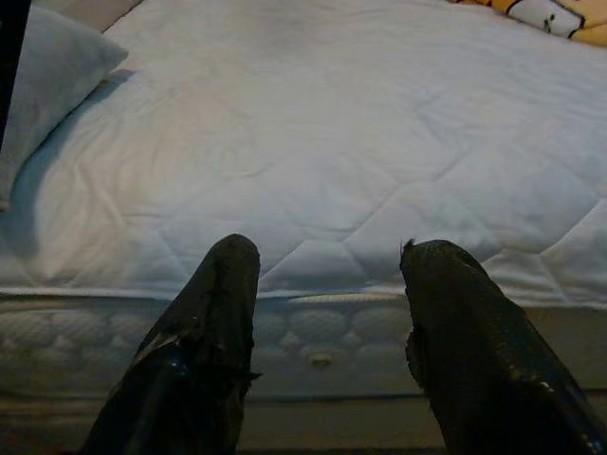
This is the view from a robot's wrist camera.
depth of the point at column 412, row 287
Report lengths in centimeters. ~9.3 centimeters
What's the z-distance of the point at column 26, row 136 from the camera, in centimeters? ~42.6 centimeters
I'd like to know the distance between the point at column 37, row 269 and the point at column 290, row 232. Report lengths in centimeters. ~27.1 centimeters
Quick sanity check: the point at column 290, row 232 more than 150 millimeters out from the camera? Yes
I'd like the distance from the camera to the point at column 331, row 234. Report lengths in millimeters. ~361 millimeters
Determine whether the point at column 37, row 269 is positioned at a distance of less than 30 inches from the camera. Yes
